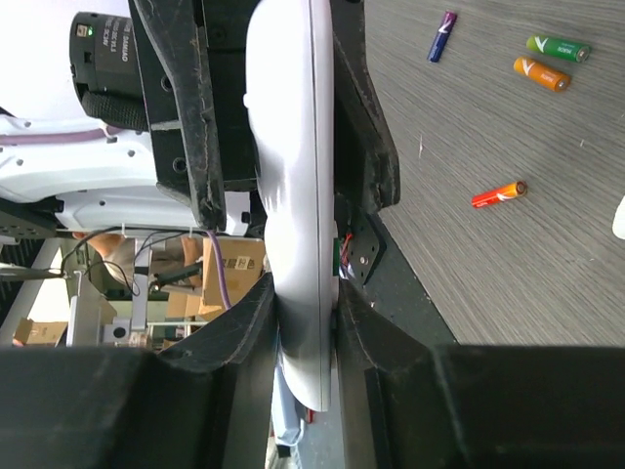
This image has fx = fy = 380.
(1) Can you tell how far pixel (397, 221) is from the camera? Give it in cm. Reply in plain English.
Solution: The distance between the lens and pixel (397, 221) is 41.1 cm.
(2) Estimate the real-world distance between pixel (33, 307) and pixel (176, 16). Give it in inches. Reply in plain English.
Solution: The straight-line distance between pixel (33, 307) and pixel (176, 16) is 168.6 in.
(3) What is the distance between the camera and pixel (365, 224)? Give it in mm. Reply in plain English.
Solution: In camera coordinates, pixel (365, 224) has a depth of 465 mm.
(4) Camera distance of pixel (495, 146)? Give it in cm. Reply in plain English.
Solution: The camera sees pixel (495, 146) at a depth of 28.7 cm.
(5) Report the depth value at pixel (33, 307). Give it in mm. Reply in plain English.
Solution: Along the camera's viewing axis, pixel (33, 307) is 3478 mm out.
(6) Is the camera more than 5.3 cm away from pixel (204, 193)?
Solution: yes
